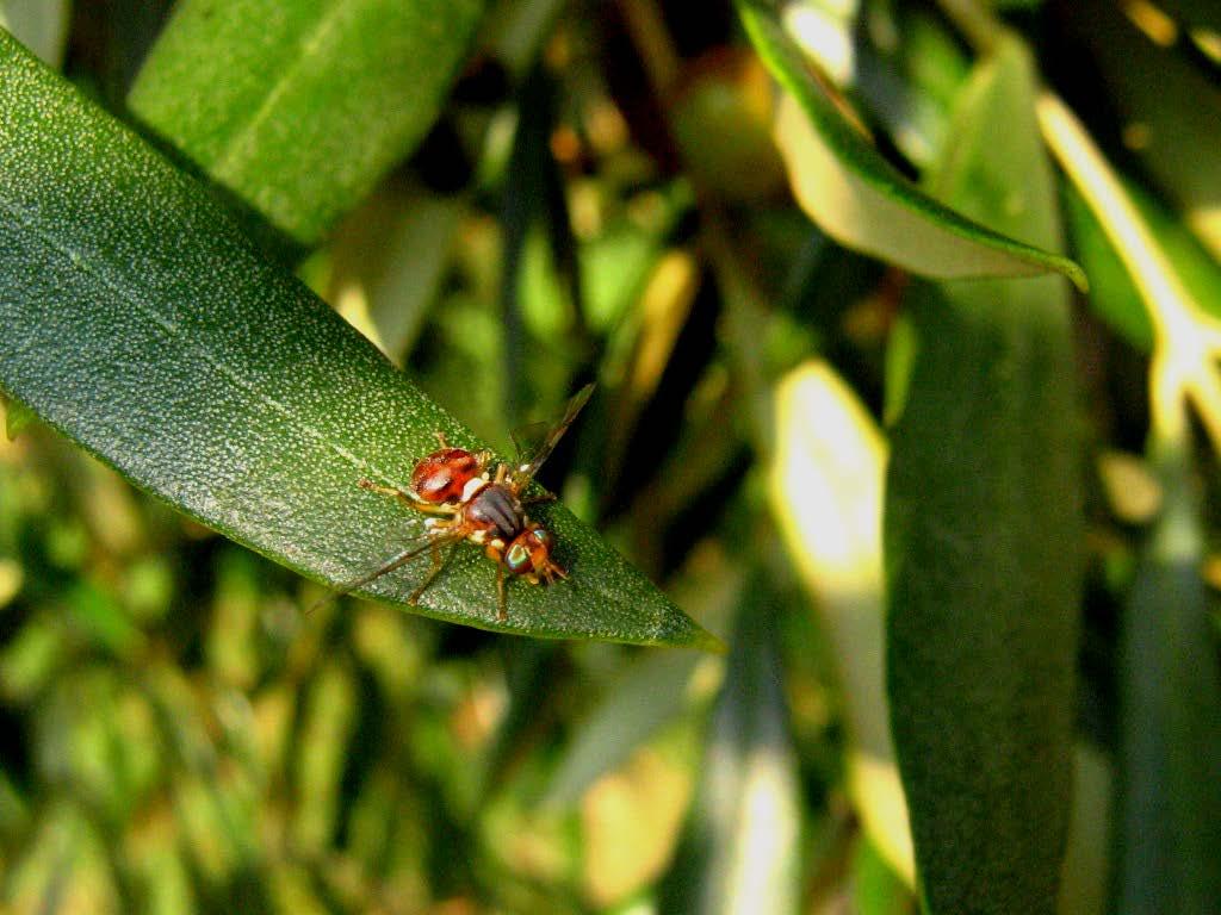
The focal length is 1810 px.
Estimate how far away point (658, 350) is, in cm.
12.8
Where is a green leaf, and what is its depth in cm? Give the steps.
Pixel: (843, 577)
Opposite edges: (810, 365), (909, 881)
Size in the image = √((909 − 810)² + (881 − 365)²) = 525 px
True size ≈ 2.8 cm
Distance from the camera = focal length × true size / size in the image = 1810 × 2.8 / 525 = 9.7 cm
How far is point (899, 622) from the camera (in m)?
0.080
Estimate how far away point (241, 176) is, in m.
0.079
